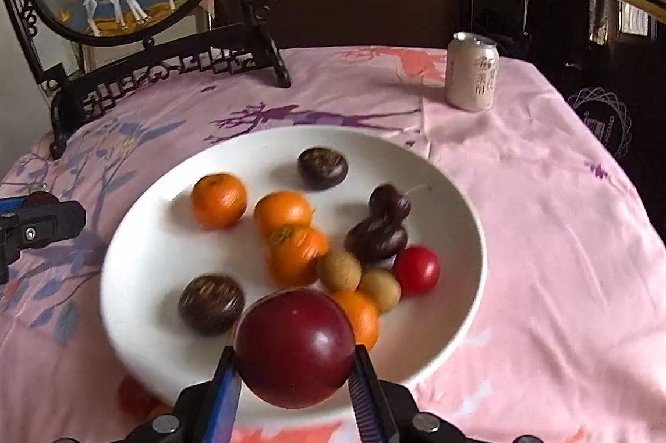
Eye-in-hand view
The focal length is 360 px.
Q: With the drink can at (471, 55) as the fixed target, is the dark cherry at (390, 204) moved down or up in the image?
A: up
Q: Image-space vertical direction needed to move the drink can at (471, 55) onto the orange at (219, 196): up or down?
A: down
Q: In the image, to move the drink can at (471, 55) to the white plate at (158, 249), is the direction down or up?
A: down
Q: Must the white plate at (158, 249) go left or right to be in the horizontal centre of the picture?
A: right
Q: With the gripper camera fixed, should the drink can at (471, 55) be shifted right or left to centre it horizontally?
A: left
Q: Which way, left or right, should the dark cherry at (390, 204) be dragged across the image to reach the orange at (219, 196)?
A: left
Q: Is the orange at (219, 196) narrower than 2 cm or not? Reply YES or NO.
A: NO
